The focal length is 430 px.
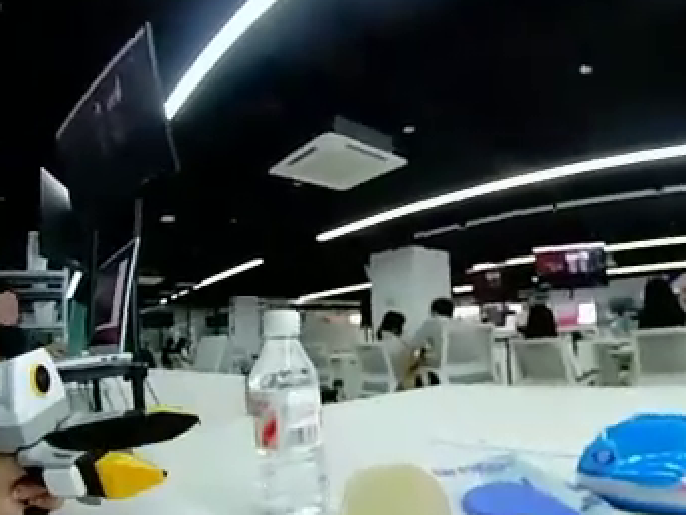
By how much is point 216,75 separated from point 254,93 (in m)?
0.367

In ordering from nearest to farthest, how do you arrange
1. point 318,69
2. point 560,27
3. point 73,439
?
point 73,439 → point 560,27 → point 318,69

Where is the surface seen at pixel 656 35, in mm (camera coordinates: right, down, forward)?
(1948, -1661, 2053)

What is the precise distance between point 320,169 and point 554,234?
3084 mm

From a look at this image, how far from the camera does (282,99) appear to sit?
3.284 meters

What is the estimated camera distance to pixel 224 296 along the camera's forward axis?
545.7 cm

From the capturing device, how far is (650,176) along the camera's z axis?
3.799 meters

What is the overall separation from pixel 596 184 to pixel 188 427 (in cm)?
496.5

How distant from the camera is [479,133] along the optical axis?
12.107 feet

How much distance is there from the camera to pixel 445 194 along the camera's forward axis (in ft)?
14.743

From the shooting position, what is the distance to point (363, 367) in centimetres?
402.0

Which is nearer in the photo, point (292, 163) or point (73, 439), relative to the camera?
point (73, 439)

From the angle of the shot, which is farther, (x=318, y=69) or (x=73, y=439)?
(x=318, y=69)

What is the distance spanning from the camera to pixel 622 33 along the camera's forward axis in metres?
2.149

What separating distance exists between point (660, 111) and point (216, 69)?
348.2 centimetres

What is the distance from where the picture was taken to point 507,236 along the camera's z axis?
5198 millimetres

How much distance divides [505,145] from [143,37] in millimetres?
3670

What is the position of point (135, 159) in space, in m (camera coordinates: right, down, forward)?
(-0.486, -0.240, 0.898)

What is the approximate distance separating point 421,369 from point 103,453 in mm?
3249

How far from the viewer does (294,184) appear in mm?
4646

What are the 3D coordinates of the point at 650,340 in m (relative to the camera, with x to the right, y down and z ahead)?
(1.818, 0.441, 2.044)

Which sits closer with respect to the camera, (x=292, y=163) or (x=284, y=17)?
(x=284, y=17)

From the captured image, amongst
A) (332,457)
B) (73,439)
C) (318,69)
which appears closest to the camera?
(73,439)
